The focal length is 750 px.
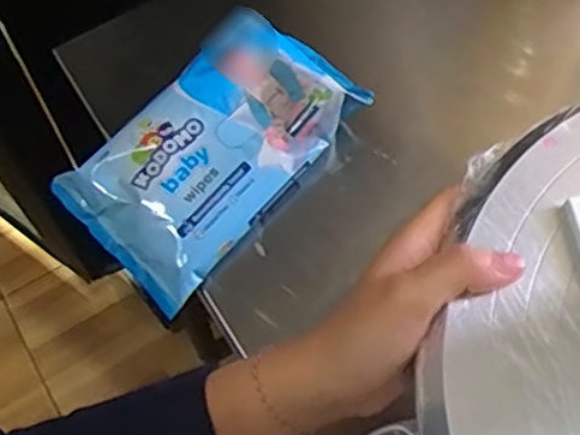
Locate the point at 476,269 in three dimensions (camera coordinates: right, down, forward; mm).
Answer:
(71, 20, 289)

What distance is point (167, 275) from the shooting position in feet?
1.414

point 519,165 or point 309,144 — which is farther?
point 309,144

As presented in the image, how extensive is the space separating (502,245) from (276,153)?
17.5cm

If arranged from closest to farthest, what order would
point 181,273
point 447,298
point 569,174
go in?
point 447,298 → point 569,174 → point 181,273

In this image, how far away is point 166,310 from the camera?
429 mm

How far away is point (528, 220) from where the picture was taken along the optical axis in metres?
0.313

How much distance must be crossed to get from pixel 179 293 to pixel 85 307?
86.4 cm

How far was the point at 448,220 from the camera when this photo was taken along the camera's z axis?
32.3 centimetres

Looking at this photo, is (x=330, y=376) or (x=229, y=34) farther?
(x=229, y=34)

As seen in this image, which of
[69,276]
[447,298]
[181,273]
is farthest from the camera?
[69,276]

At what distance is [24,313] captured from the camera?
122.8 cm

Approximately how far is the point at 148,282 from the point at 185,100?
0.370 ft

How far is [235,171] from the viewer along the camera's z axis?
43.9 centimetres

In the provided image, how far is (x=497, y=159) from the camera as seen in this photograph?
13.34 inches

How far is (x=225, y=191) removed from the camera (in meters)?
0.436

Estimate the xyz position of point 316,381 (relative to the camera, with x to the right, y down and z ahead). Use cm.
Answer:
(1.1, 6.7, 30.9)

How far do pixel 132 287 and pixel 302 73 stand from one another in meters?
0.842

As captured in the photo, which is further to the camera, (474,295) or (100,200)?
(100,200)

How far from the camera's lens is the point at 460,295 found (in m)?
0.295

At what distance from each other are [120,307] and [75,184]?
827 mm

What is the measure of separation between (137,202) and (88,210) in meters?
0.036

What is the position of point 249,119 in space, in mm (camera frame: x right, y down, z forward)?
(-25, -60, 455)
